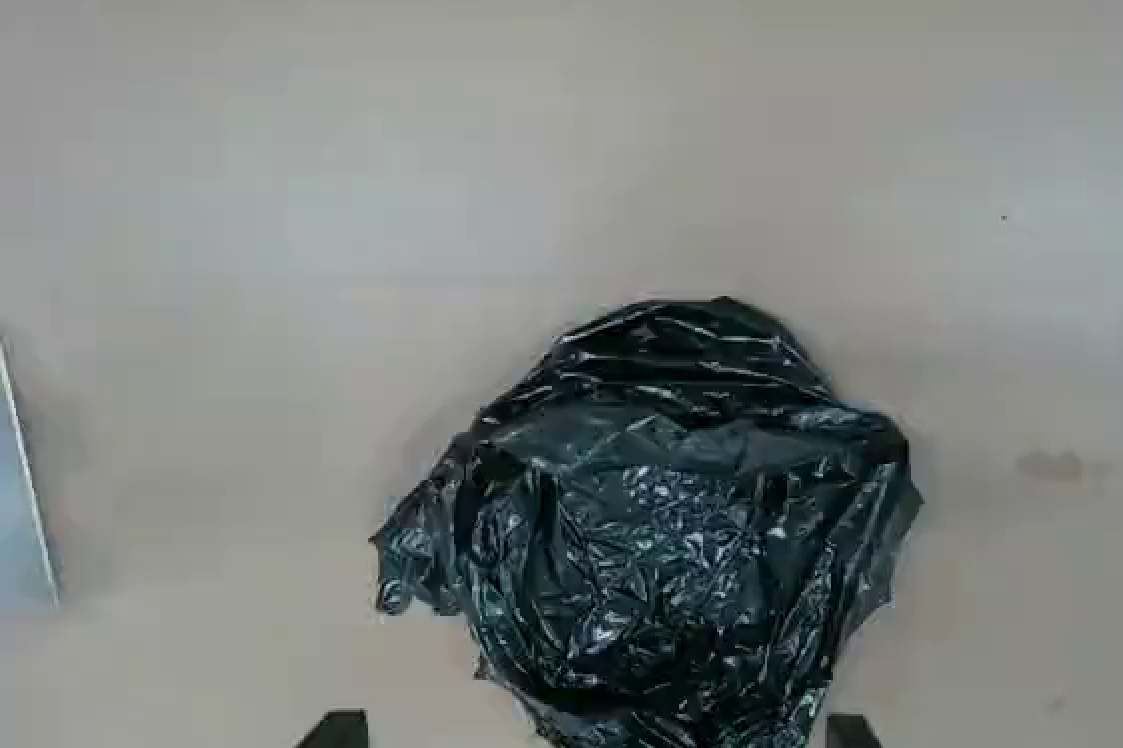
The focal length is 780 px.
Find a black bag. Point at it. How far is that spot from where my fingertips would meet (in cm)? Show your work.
Where the fingertips would meet: pixel (602, 727), depth: about 15.6 cm
Black bag: pixel (664, 529), depth: about 60.2 cm
Ahead = object depth - fingertip depth = 60.2 - 15.6 = 44.6 cm
Right of the fingertips: about 2.5 cm
Down from the fingertips: about -0.9 cm
Total distance = sqrt(ahead^2 + right^2 + down^2) = sqrt(44.6^2 + 2.5^2 + (-0.9)^2) = 44.7 cm
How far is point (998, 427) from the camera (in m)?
0.594
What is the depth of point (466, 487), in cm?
56.7
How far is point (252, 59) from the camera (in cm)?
52.9
